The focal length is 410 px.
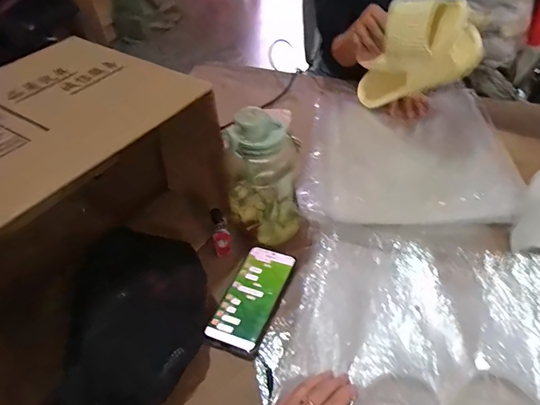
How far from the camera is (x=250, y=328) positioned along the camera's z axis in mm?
547

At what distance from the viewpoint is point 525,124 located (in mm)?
844

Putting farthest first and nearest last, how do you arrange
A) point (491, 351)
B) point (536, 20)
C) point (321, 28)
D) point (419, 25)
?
point (536, 20), point (321, 28), point (419, 25), point (491, 351)

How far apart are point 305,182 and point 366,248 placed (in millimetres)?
192

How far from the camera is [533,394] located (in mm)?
451

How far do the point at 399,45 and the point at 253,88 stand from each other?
0.424 metres

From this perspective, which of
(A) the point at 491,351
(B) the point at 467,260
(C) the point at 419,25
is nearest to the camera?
(A) the point at 491,351

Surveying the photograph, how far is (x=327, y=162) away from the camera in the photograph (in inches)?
30.96

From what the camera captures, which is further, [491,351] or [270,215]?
[270,215]

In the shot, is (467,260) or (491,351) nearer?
(491,351)

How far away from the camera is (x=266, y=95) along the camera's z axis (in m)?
1.019

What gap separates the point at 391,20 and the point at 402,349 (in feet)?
1.669

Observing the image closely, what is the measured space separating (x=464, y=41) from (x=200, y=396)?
2.215 feet

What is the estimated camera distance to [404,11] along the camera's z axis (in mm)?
651

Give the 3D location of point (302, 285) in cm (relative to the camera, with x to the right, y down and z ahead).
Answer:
(4.6, 11.7, 57.6)

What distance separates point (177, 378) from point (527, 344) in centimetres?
42.5

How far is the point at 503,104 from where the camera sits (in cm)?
83.8

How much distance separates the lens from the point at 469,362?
488 millimetres

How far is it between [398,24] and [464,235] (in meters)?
0.355

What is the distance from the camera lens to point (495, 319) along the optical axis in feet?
1.677

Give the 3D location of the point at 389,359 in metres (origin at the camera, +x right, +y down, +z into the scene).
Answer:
(0.148, 0.195, 0.502)

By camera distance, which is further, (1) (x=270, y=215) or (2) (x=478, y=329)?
(1) (x=270, y=215)

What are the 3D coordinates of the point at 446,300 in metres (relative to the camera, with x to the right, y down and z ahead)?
(0.237, 0.132, 0.540)
